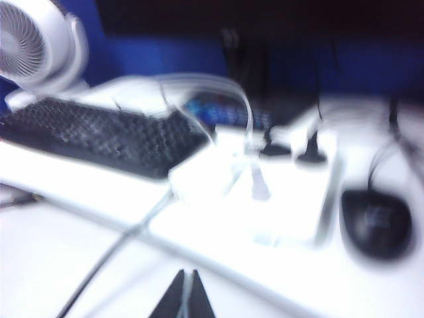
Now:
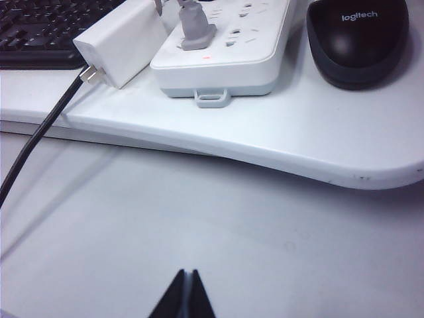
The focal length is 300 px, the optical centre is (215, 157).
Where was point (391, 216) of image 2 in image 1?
out of view
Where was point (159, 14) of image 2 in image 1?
[230, 169]
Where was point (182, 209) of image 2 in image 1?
out of view
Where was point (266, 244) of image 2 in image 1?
out of view
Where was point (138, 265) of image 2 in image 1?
out of view
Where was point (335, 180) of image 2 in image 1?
out of view
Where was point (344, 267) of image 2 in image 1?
out of view
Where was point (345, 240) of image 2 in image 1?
out of view
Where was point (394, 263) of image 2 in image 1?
out of view
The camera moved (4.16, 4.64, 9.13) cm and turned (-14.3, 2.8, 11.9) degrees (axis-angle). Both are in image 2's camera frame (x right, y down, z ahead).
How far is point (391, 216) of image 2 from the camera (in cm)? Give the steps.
Match in image 1: out of view, so can't triangulate
Depth: about 19.2 cm
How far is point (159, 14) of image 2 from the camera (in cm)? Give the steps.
Match in image 1: (230, 169)
Lens distortion: small
Corrected for the turn = (230, 169) rotated by (14.3, -2.8, -11.9) degrees = (210, 92)
Disparity in y = 92 - 14 = 78 px
Pixels from centre = 92 - 157 = -65 px
Depth = (focal length * move down - pixels from centre * move ahead) / disparity = (300 * 4.64 - (-65) * 9.13) / 78 = (1392 - (-593.45)) / 78 = 1985.45 / 78 = 25.5 cm
